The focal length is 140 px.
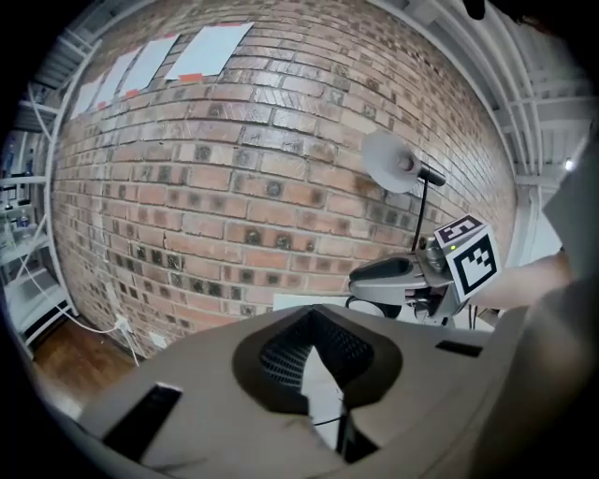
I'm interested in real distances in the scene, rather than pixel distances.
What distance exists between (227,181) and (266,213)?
0.124 meters

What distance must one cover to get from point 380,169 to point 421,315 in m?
0.325

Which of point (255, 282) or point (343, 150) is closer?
point (343, 150)

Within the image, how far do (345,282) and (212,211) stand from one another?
42.9 centimetres

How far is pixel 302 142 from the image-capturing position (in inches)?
12.36

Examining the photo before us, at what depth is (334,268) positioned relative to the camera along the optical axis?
0.409 m

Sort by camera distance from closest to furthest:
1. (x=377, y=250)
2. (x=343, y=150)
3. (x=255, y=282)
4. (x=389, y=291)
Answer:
(x=389, y=291), (x=343, y=150), (x=255, y=282), (x=377, y=250)

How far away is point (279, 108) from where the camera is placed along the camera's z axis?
11.05 inches

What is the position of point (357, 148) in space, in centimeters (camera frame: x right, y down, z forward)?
(13.7, -24.2, 34.1)

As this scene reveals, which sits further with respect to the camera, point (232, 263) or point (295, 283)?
point (295, 283)

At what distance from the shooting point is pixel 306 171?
334mm

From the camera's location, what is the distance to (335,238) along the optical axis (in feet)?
1.273

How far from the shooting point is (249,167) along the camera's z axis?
1.001 feet

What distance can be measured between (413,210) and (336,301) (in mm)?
404

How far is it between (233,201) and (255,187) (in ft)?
0.214

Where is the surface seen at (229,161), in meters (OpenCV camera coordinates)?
(-0.189, -0.180, 0.292)

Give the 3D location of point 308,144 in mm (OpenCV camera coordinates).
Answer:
(0, -229, 317)

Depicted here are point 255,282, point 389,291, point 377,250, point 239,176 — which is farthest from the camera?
point 377,250

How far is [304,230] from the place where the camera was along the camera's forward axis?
367 millimetres

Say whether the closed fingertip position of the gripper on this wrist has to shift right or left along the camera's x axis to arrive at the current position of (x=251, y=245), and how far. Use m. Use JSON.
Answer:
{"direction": "left", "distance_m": 0.155}

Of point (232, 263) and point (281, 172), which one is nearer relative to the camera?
point (281, 172)

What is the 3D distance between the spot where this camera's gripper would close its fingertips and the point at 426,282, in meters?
0.128

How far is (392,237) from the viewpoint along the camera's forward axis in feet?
1.403

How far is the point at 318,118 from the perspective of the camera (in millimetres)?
304

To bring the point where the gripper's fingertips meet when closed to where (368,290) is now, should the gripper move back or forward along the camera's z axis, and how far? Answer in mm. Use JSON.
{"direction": "forward", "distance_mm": 57}

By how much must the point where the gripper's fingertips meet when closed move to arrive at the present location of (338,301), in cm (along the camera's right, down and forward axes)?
(8.6, 15.3, 30.3)
